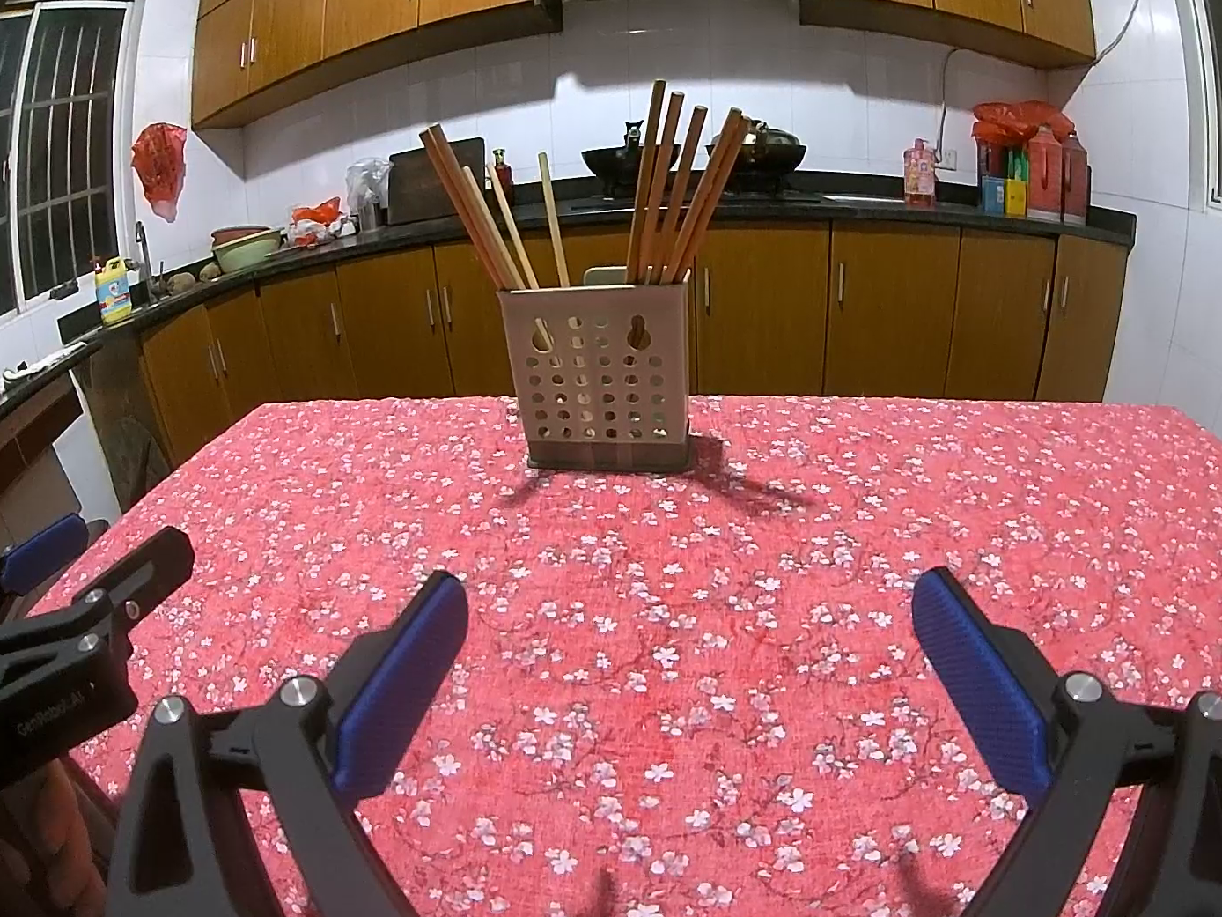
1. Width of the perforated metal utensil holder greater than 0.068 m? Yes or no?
Yes
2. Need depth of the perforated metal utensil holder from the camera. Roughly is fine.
0.38 m
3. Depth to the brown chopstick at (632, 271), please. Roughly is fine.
0.35 m
